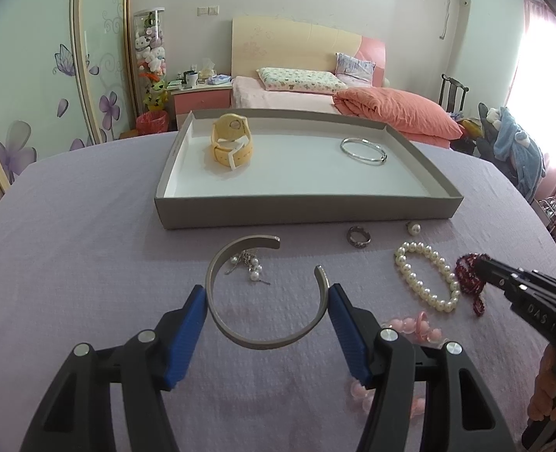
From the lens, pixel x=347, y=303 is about 9.9 cm away.
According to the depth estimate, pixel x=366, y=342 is 7.4 cm from the camera.
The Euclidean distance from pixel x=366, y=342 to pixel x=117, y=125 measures 193.5 cm.
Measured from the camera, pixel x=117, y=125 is 135.8 cm away.
